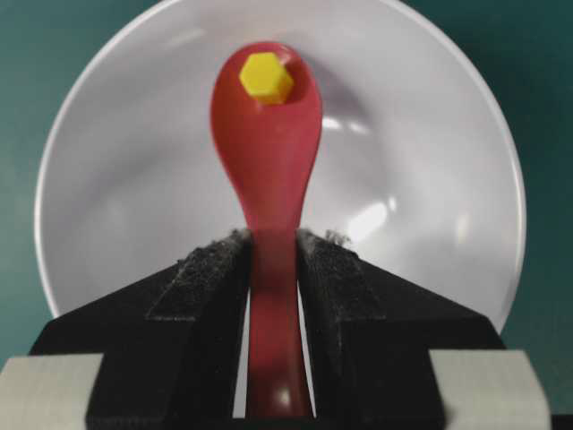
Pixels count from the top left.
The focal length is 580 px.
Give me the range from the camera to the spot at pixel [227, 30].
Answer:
20.1 centimetres
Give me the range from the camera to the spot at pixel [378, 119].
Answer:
21.9 centimetres
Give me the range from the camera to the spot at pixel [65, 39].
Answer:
27.1 centimetres
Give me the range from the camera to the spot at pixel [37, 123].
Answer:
27.2 centimetres
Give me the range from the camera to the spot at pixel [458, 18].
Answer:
24.2 centimetres
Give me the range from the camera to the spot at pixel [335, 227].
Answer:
23.5 centimetres
